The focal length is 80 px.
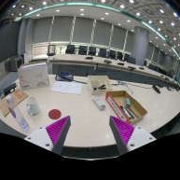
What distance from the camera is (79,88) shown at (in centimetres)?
80.4

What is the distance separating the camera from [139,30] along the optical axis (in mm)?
2870

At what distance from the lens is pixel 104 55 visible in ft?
16.521

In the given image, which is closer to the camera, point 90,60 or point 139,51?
point 90,60

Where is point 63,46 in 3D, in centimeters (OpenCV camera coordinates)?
(-165.8, -273.5, 440.3)

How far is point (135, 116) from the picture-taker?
0.559 m

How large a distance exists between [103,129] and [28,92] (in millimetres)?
709

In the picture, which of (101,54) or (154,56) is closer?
(101,54)

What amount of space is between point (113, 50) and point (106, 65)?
12.813ft

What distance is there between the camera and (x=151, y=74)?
2201 mm

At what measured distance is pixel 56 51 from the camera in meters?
4.444

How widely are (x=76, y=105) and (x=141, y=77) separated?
2.634 meters

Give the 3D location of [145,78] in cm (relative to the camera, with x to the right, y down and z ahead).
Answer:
(207.5, -39.1, 247.9)

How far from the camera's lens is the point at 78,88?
802 mm

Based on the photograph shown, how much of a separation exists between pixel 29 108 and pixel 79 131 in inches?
13.00

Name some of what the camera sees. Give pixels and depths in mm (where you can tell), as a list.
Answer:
- open cardboard box [126,104]: 631 mm
- smaller box [100,83]
- table [79,122]: 475 mm
- clear plastic bottle [20,119]

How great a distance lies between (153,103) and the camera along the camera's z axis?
73.0 cm

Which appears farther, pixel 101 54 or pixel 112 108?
pixel 101 54
